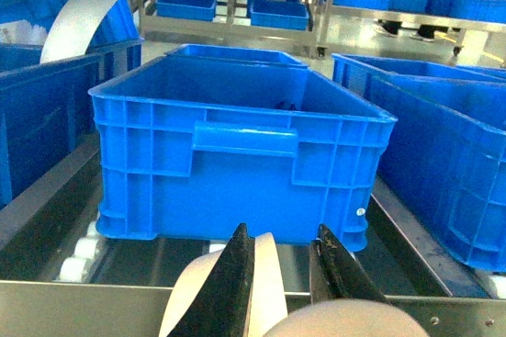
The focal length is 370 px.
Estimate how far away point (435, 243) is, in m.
0.425
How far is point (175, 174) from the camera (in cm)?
38.2
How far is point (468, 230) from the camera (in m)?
0.419
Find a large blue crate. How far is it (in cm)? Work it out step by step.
Location: (216, 145)
Edge pixels: (101, 144), (378, 158)
Size in pixels = √((378 - 101)² + (158 - 144)²) = 277 px
Actual size ≈ 28.9 cm
Distance = focal length × actual size / size in pixels = 370 × 28.9 / 277 = 38.6 cm
